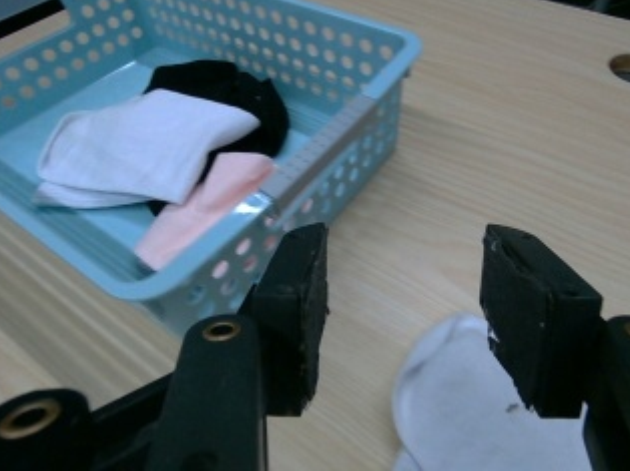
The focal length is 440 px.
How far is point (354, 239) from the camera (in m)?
0.270
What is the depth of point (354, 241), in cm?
26.9
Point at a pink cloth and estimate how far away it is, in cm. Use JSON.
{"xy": [241, 169], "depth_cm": 26.5}
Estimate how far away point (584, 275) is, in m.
0.250
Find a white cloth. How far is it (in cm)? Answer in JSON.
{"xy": [127, 151], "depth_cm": 27.5}
